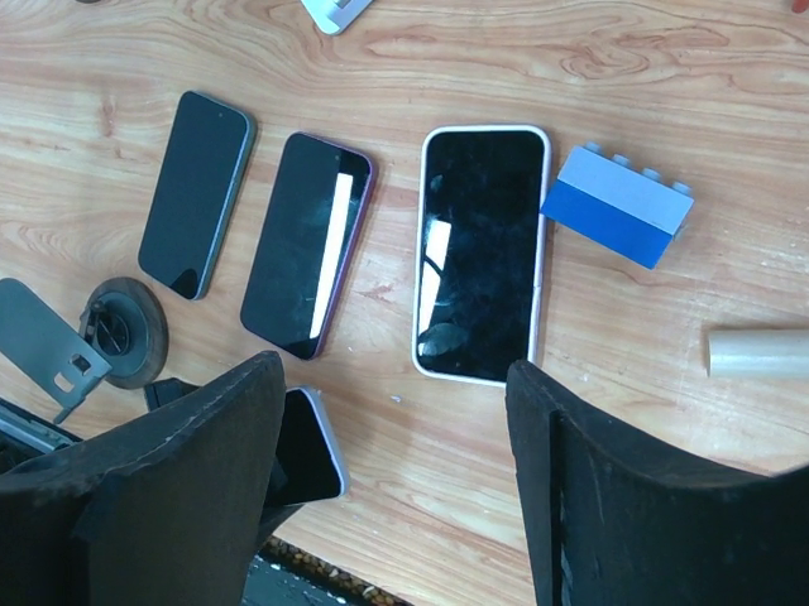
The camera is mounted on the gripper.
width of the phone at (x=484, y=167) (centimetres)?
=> 7.4 centimetres
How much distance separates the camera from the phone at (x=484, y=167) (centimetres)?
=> 31.3 centimetres
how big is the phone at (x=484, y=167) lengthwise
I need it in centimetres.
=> 15.0 centimetres
